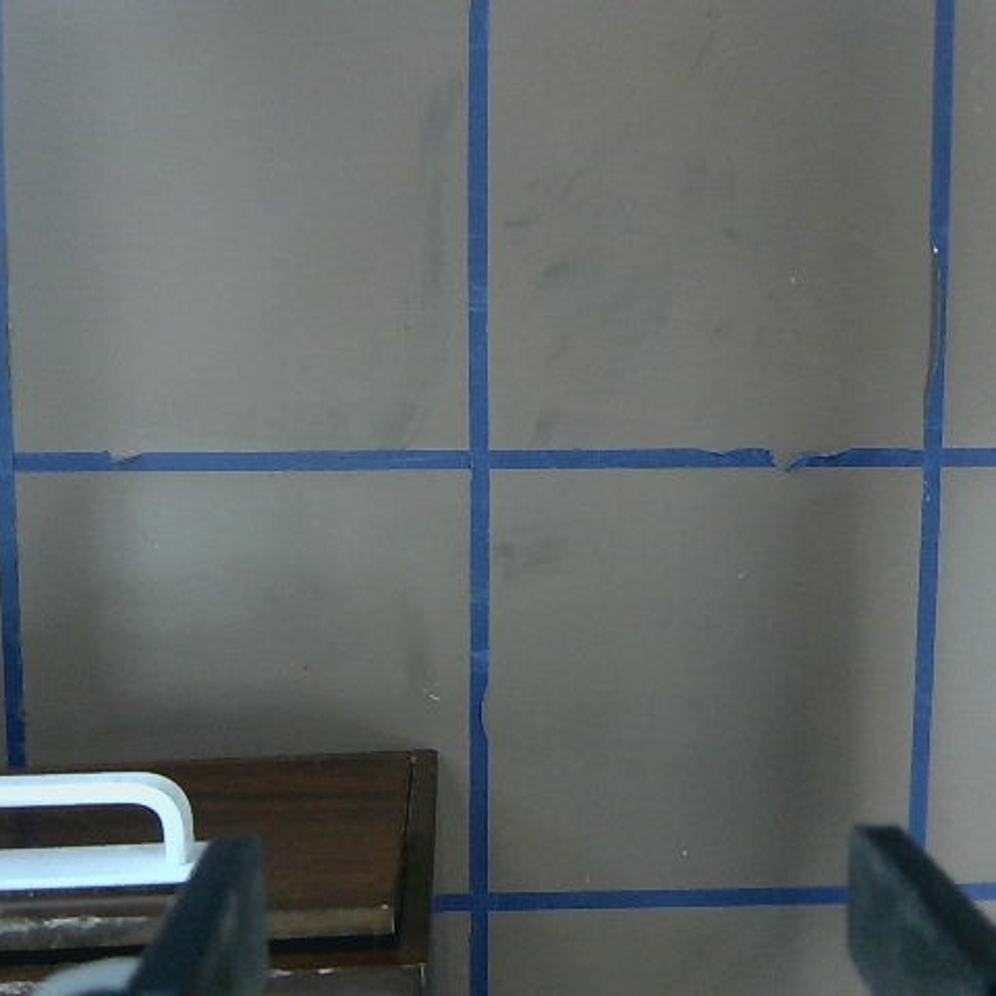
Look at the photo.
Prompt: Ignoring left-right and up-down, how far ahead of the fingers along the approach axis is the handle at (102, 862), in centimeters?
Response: 17.6

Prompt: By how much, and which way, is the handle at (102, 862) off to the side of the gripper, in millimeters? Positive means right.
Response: -147

